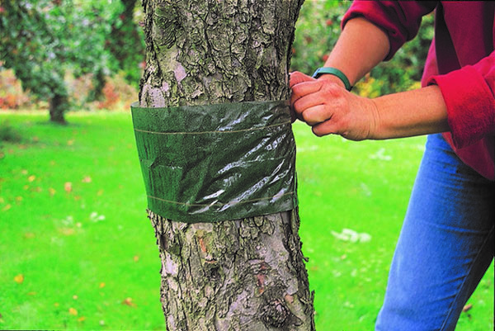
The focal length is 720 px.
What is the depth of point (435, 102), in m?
0.862
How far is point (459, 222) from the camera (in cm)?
108.0
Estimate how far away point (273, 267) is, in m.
0.891
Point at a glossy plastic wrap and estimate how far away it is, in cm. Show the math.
Position in the image: (217, 159)
Edge pixels: (139, 156), (294, 163)
Span in the image = √((294 - 139)² + (163 - 156)²) = 155 px
Actual span ≈ 18.5 cm
Distance from the camera = focal length · actual span / span in the image = 720 · 18.5 / 155 = 85.9 cm
